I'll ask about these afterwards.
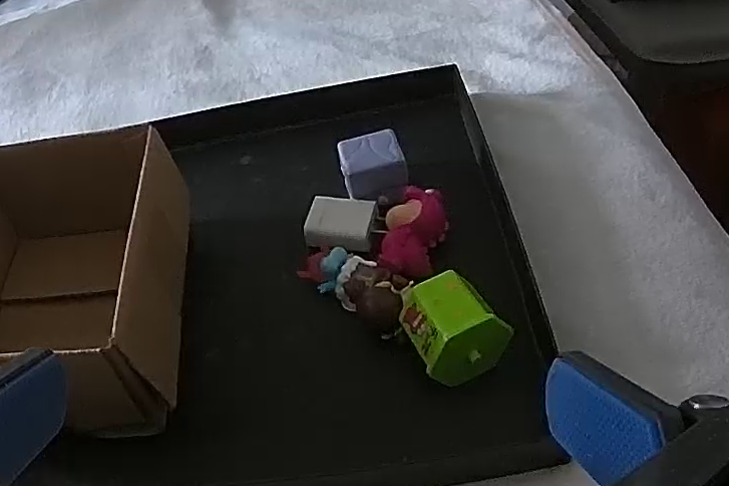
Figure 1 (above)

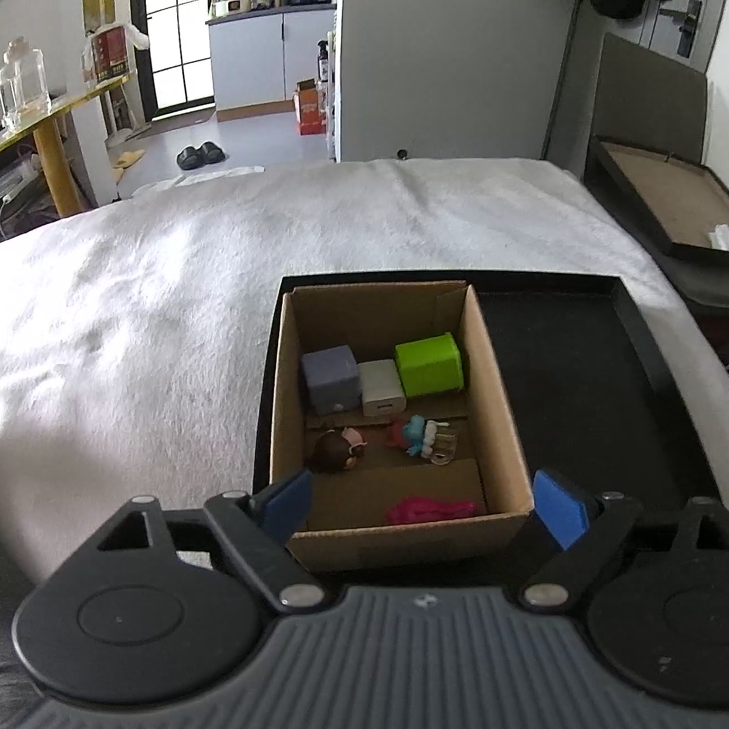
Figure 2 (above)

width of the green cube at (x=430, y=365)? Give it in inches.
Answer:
1.9 in
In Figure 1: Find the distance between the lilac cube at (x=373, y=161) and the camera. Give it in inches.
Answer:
19.5 in
